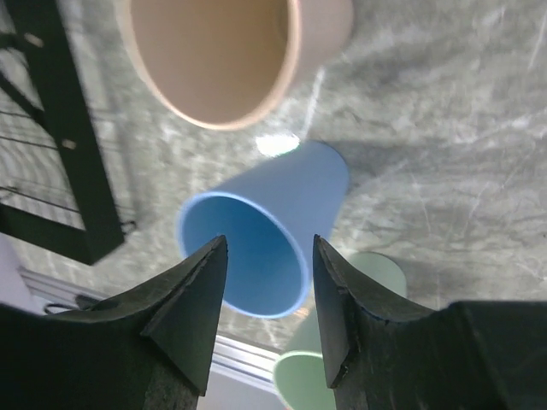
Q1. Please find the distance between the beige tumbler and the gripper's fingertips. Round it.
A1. 11 centimeters.

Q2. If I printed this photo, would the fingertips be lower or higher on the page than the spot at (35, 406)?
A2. Higher.

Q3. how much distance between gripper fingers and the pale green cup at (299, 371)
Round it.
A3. 15 centimeters.

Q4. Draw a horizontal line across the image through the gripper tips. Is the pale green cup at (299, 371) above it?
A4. No.

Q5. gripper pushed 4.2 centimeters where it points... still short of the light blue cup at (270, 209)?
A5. No.

